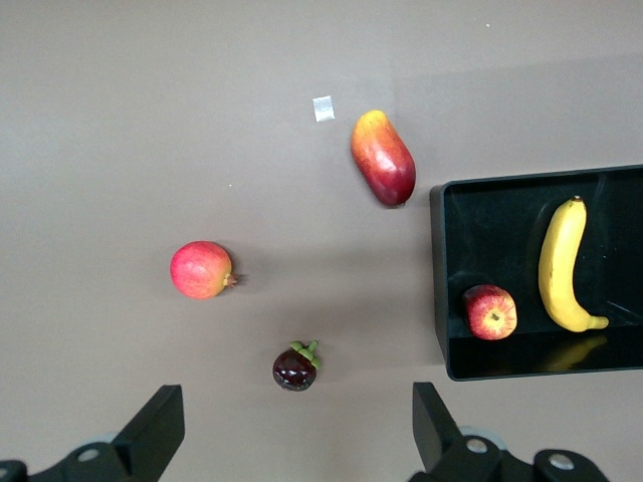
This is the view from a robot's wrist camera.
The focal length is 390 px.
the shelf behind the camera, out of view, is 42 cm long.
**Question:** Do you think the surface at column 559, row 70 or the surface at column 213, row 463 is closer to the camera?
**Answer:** the surface at column 559, row 70

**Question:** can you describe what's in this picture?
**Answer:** a few pieces of fruit sit on a plain grayish surface, with a banana and a red apple-like fruit in a black tray and dark gripper parts along the bottom edge.

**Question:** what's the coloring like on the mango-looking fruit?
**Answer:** it fades from yellow at one end to deep red at the other.

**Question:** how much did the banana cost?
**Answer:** i can't tell what it cost from a photo.

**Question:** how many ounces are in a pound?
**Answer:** there are 16 ounces in a pound.

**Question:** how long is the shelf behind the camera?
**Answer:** it's 42 cm long.

